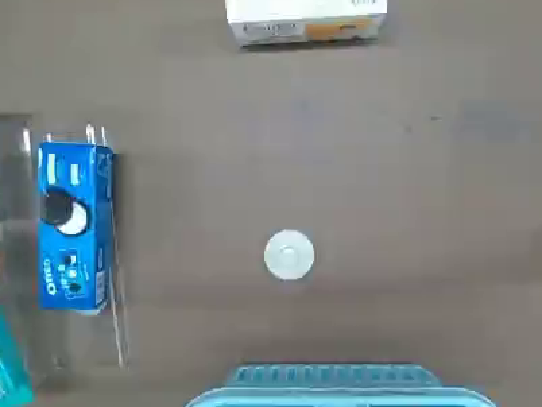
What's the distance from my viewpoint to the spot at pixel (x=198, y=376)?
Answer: Roughly 25.2 inches.
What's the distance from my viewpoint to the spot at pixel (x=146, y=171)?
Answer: Roughly 24.9 inches.
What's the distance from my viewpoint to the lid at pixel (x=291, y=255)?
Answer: Roughly 24.7 inches.
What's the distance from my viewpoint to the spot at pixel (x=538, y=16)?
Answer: Roughly 23.6 inches.
